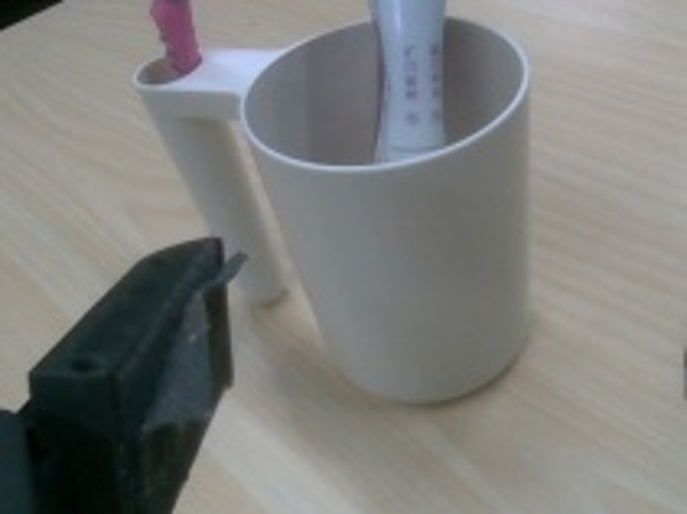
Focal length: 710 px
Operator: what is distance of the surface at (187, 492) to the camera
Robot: About 220 mm from the camera.
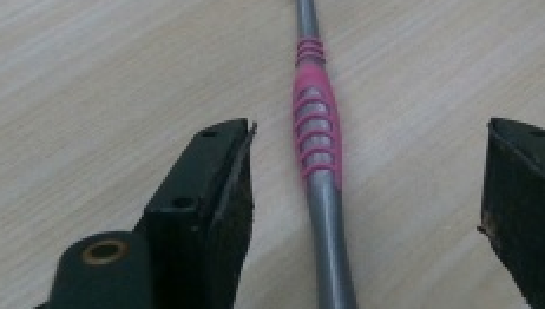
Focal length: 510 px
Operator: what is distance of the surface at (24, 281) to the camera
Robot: About 137 mm from the camera.
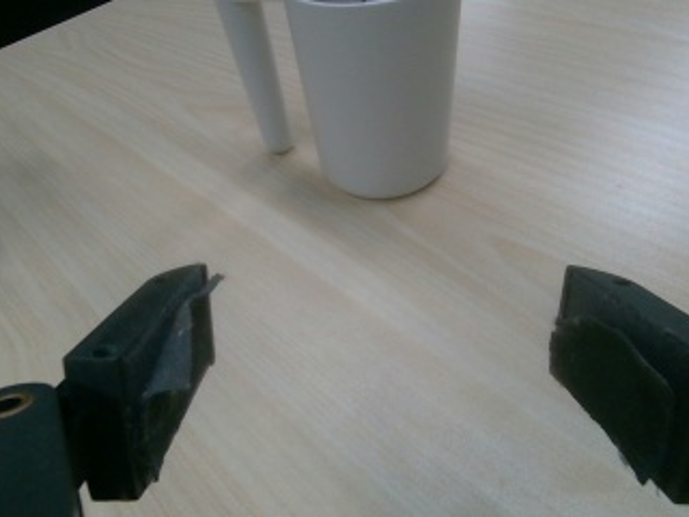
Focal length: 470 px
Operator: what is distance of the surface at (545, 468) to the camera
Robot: About 146 mm from the camera.
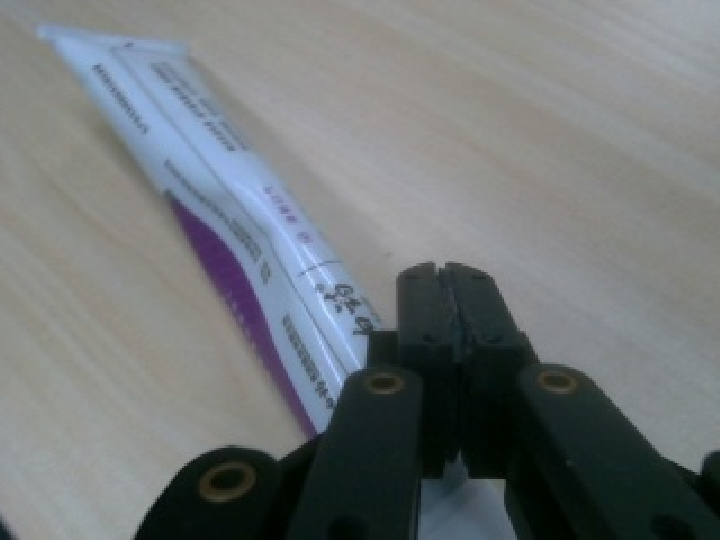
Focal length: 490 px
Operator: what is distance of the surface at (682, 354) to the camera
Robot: About 118 mm from the camera.
